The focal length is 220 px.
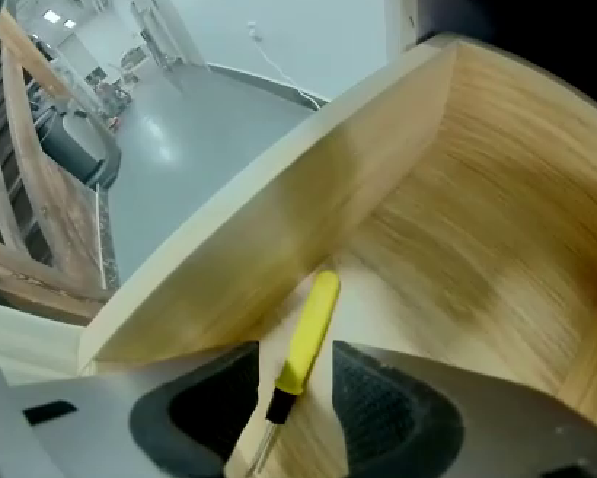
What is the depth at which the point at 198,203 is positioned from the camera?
106.1cm

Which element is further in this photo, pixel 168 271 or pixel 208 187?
pixel 208 187

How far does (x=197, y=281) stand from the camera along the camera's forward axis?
84 millimetres

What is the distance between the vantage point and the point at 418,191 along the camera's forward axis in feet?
0.54

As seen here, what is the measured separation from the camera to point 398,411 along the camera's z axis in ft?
0.17

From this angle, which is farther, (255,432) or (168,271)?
(255,432)

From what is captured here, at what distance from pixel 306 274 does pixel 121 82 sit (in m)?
4.24

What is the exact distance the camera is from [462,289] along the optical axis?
12.9 centimetres

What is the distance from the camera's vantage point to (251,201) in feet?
0.25

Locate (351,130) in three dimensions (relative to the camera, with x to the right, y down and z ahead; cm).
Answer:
(2.3, -4.7, 8.9)

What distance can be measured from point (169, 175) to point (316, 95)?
99.6cm

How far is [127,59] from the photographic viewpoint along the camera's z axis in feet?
7.50

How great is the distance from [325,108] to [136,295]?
0.352 feet

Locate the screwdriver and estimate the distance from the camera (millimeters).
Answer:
(306,331), 140 millimeters

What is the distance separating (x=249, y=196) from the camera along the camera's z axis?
7.6 centimetres

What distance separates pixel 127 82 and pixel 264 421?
14.178 ft

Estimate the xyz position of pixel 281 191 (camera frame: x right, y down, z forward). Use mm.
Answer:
(-7, -19, 85)

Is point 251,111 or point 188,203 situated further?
point 251,111
